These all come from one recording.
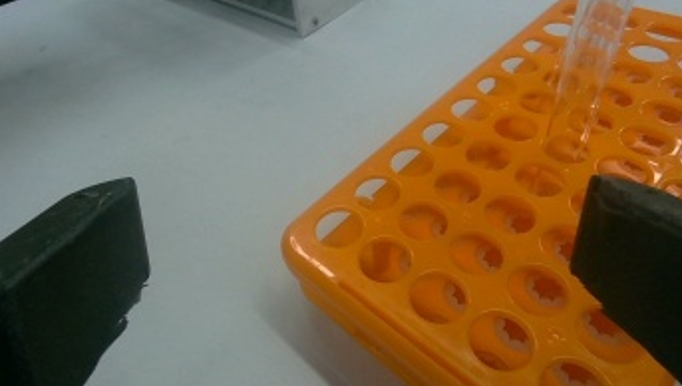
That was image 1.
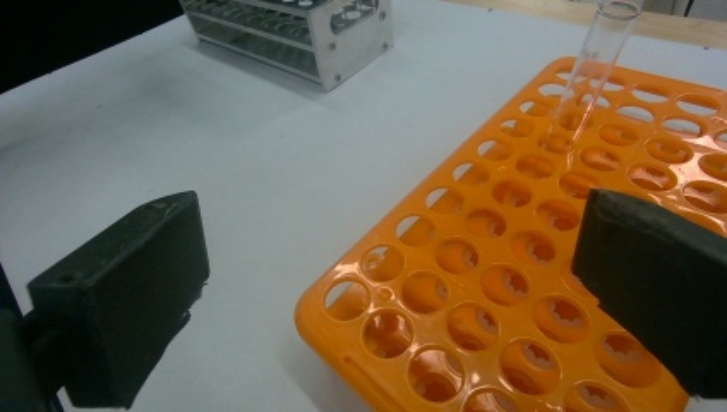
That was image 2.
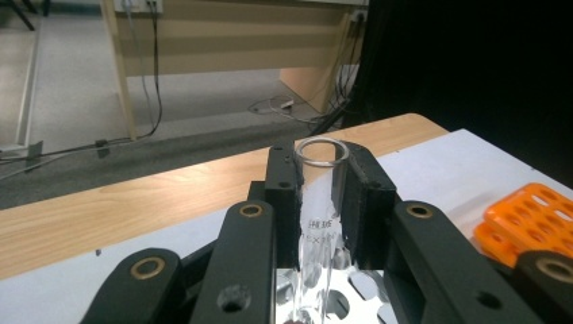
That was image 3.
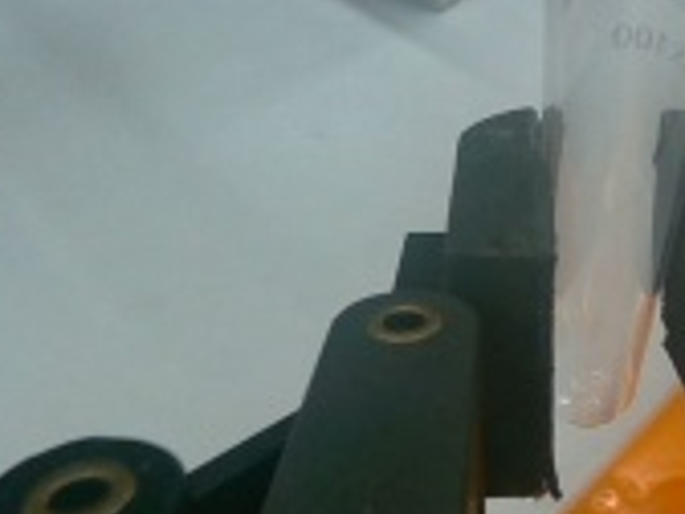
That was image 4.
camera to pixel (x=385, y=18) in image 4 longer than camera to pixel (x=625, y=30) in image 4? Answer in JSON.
{"estimate": true}

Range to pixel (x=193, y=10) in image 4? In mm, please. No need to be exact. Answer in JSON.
{"estimate_mm": 352}

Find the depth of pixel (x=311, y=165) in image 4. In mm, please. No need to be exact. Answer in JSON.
{"estimate_mm": 283}

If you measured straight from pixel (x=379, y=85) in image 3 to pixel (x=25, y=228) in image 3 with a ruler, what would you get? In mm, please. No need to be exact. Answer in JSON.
{"estimate_mm": 1426}

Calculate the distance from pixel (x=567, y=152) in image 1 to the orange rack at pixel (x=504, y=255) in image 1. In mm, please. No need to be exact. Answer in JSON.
{"estimate_mm": 60}

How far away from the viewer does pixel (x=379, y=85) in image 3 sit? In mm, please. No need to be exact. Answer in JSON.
{"estimate_mm": 1437}

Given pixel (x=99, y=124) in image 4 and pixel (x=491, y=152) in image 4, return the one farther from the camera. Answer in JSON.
{"estimate": "pixel (x=99, y=124) in image 4"}

